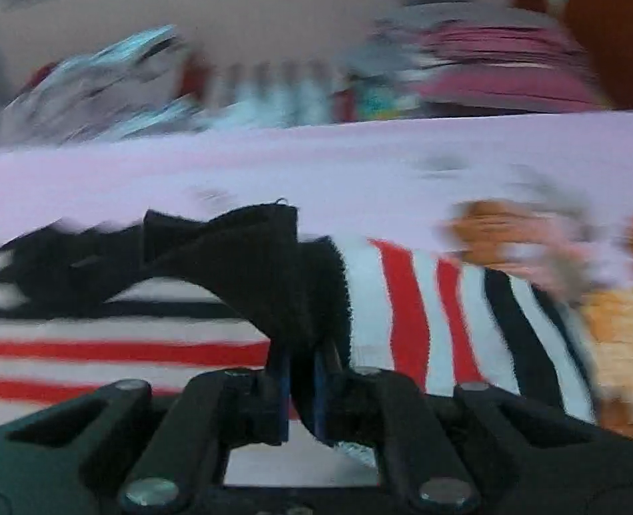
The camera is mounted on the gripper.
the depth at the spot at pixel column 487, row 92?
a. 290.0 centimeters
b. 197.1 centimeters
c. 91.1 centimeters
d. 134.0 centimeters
c
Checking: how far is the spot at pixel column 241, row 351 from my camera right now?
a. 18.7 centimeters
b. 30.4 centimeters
b
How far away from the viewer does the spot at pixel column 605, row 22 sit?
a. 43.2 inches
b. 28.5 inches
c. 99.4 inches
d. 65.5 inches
a
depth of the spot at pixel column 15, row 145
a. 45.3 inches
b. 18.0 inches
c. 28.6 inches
a
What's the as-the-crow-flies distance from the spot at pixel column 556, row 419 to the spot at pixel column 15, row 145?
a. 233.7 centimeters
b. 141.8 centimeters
b
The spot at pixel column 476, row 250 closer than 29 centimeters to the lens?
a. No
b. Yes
a
